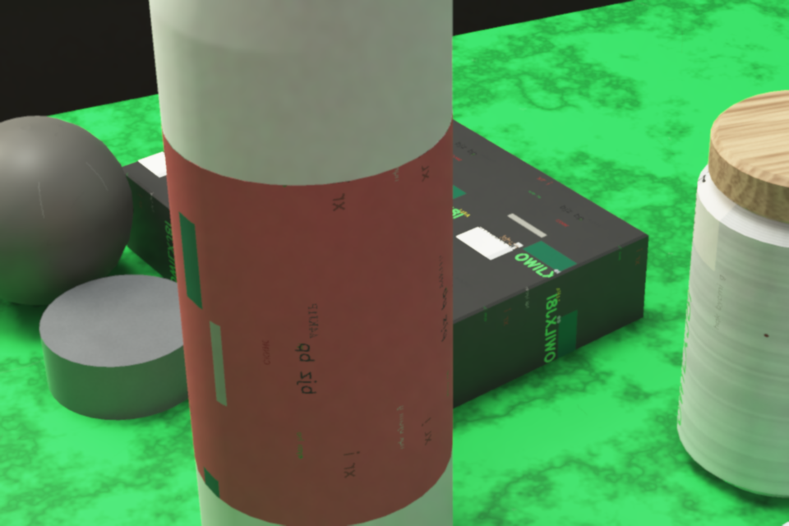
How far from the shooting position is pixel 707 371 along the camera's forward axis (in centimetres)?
55.2

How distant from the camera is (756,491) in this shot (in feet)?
1.842

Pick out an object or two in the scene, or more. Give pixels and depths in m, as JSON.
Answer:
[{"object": "cylinder", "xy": [116, 348], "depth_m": 0.602}]

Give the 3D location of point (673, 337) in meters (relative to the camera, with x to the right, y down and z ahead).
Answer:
(0.100, 0.027, 0.640)

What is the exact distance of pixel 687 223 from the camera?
70.5cm

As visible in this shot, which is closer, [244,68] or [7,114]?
[244,68]

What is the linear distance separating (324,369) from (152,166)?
0.756 feet

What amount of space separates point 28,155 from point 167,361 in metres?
0.091

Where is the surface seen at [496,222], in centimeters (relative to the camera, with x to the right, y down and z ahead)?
(3.6, -1.4, 63.9)

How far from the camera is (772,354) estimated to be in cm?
53.1

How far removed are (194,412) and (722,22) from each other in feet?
1.448

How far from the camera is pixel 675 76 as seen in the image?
0.811 metres

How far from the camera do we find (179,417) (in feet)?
1.988

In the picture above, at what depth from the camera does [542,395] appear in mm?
613

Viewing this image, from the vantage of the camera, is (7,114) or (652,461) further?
(7,114)

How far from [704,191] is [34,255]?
9.31 inches

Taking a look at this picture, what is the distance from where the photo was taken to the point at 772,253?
0.514m

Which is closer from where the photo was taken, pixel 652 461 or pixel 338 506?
pixel 338 506
